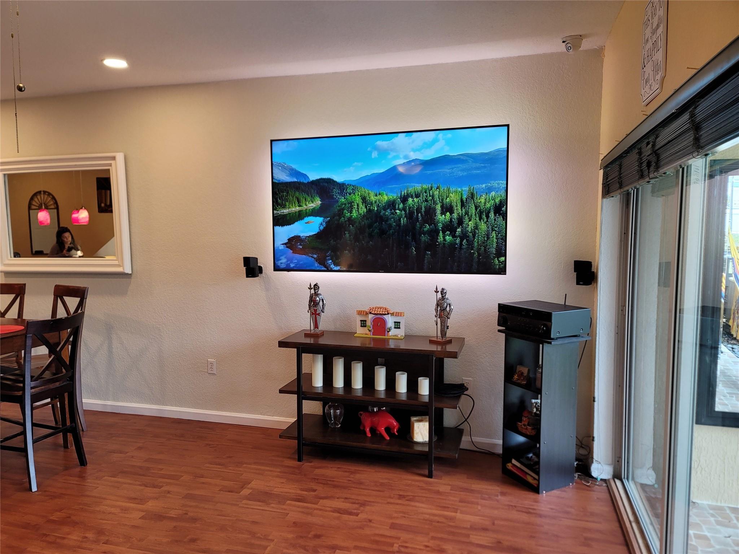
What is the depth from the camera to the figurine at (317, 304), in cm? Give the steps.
Edge pixels: (316, 283), (316, 331)
Actual size parallel to the image plane ≈ 34.0 cm
Size in pixels = 331 − 283 = 48 px
Focal length ≈ 530 px
Depth = focal length × actual size / size in pixels = 530 × 34.0 / 48 = 375.4 cm
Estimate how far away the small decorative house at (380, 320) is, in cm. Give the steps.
Edge pixels: (356, 321), (404, 323)
Actual size parallel to the image plane ≈ 32.7 cm
Size in pixels = √((404 − 356)² + (323 − 321)²) = 48 px
Depth = focal length × actual size / size in pixels = 530 × 32.7 / 48 = 361.1 cm
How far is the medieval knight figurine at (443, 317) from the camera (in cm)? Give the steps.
Edge pixels: (443, 287), (443, 340)
Actual size parallel to the image plane ≈ 34.7 cm
Size in pixels = 340 − 287 = 53 px
Depth = focal length × actual size / size in pixels = 530 × 34.7 / 53 = 347.0 cm
